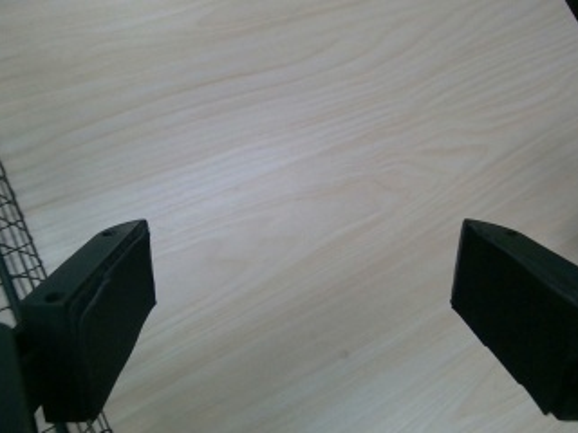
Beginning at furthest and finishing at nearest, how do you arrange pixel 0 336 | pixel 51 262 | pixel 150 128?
pixel 150 128 → pixel 51 262 → pixel 0 336

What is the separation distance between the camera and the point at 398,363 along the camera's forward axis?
285 millimetres

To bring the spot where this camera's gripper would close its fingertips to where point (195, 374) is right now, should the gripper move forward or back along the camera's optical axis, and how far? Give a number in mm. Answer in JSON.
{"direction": "forward", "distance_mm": 131}

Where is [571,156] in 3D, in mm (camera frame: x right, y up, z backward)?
(261, 56, -377)

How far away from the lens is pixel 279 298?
27.0 centimetres

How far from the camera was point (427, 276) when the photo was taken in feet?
1.006

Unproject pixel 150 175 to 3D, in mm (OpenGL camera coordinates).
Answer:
(-94, 28, -261)

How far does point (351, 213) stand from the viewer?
0.299 m

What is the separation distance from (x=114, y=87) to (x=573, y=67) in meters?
0.428

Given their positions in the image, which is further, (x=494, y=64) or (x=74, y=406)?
(x=494, y=64)

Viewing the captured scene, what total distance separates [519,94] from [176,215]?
33.0 centimetres

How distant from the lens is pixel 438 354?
296 millimetres

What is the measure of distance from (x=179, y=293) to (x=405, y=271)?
0.167m

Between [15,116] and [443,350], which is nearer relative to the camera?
[15,116]

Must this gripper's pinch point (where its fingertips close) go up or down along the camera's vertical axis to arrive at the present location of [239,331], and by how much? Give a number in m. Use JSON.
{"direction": "down", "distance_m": 0.068}

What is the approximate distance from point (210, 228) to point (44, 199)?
10.6 centimetres

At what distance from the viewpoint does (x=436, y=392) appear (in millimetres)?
289

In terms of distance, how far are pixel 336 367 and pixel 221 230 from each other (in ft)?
0.406

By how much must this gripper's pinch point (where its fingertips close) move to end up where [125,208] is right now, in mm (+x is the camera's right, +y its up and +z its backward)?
(-111, 13, -138)

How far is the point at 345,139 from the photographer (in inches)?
12.25

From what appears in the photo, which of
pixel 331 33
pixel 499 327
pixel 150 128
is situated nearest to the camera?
pixel 499 327

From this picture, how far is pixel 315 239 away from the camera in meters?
0.286

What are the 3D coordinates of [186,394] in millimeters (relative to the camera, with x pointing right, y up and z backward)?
(-64, -111, -241)

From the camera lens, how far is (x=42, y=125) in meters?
0.246

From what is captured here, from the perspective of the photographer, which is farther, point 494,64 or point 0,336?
point 494,64

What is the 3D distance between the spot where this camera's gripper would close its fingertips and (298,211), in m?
0.174

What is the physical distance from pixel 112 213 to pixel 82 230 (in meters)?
0.021
